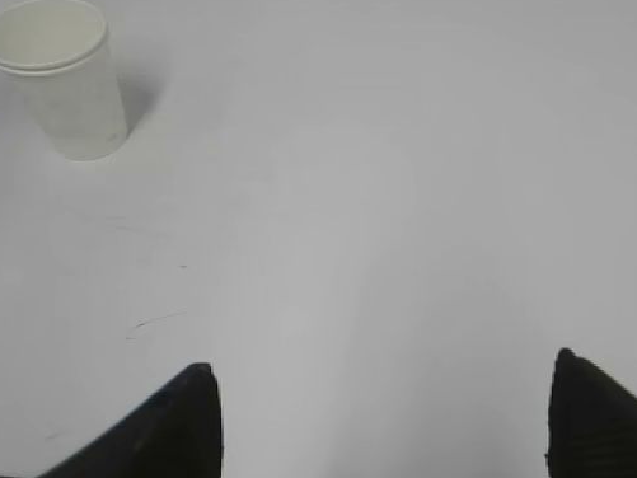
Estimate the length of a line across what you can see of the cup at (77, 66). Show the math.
Physical size: about 6.5 cm
Opposite edges: (27, 104), (108, 44)
Apparent size = sqrt((108 - 27)^2 + (104 - 44)^2) = 101 px
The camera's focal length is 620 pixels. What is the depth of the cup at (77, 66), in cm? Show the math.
Depth = focal length * physical size / apparent size = 620 * 6.5 / 101 = 39.9 cm
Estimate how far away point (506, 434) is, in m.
0.352
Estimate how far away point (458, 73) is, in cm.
52.2
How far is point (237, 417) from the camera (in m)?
0.346
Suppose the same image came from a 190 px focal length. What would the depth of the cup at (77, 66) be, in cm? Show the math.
Depth = focal length * physical size / apparent size = 190 * 6.5 / 101 = 12.2 cm
